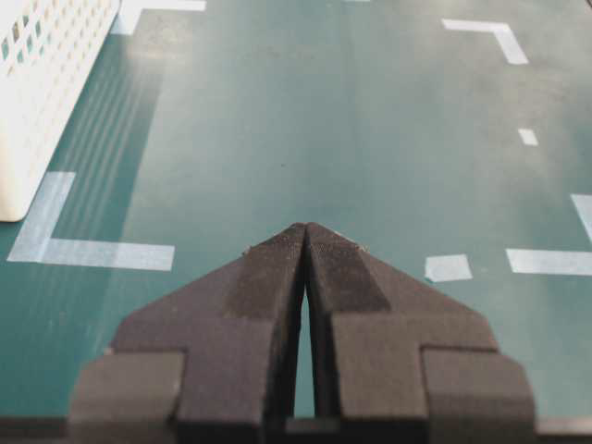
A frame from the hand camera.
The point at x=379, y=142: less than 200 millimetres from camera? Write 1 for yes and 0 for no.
0
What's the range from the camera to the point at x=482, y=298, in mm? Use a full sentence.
The z-distance from the camera to the point at x=482, y=298 is 313 millimetres.
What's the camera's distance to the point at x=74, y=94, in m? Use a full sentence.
Along the camera's viewing axis, the point at x=74, y=94 is 0.388 metres out.
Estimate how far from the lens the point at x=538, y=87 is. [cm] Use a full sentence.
Seen from the camera, the point at x=538, y=87 lies at a depth of 46.1 centimetres.
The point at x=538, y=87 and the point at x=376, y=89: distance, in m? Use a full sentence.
The actual distance between the point at x=538, y=87 and the point at x=376, y=89 is close to 0.133 metres.
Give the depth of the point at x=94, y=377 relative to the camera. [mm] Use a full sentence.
From where the picture was taken, the point at x=94, y=377 is about 72 millimetres away.
